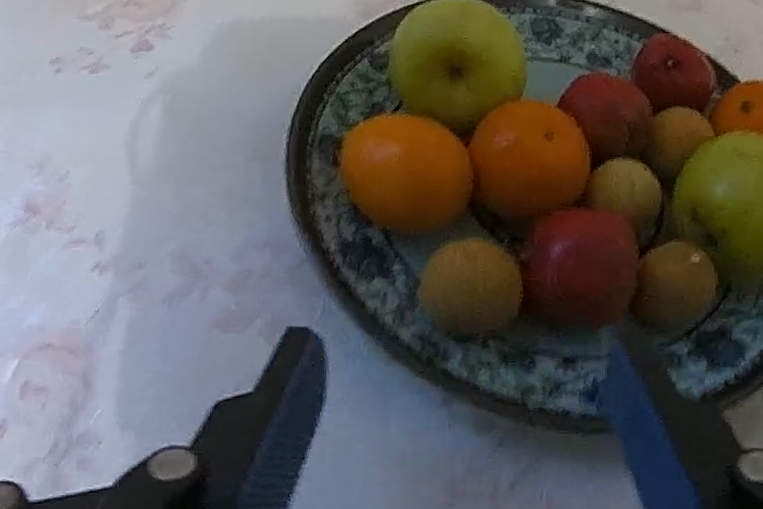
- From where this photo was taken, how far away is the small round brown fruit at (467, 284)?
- 5.8 inches, roughly.
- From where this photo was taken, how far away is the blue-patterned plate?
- 6.0 inches, roughly.
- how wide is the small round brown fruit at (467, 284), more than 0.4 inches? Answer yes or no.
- Yes
